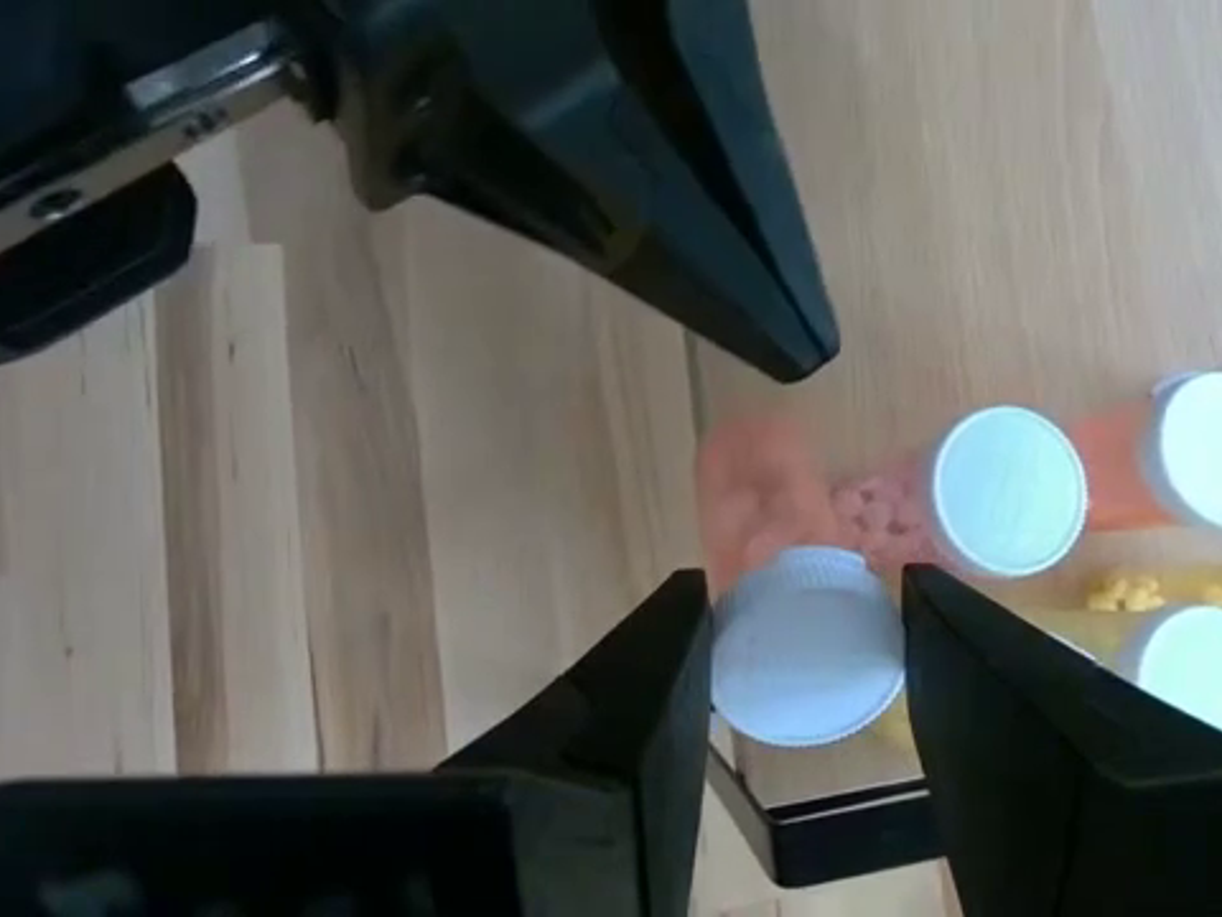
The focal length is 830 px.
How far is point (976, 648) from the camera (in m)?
0.08
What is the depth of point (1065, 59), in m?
0.21
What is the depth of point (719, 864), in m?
0.30
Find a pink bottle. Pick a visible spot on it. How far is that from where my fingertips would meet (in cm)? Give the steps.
Where the fingertips would meet: pixel (814, 598), depth ≈ 10.9 cm
Pink bottle: pixel (968, 508), depth ≈ 12.4 cm
Ahead = object depth - fingertip depth = 12.4 - 10.9 = 1.5 cm
Right of the fingertips ≈ 2.5 cm
Down from the fingertips ≈ -1.1 cm
Distance = √(ahead² + right² + down²) = √(1.5² + 2.5² + (-1.1)²) = 3.1 cm
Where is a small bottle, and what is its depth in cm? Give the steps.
Location: (1190, 447)
Opposite edges: (1181, 378), (1181, 523)
Apparent size = 523 - 378 = 145 px
True size ≈ 2.4 cm
Depth = focal length × true size / apparent size = 830 × 2.4 / 145 = 13.7 cm
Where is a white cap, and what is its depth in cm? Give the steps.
Location: (810, 632)
Opposite edges: (808, 548), (808, 745)
Apparent size = 745 - 548 = 197 px
True size ≈ 2.6 cm
Depth = focal length × true size / apparent size = 830 × 2.6 / 197 = 11.0 cm
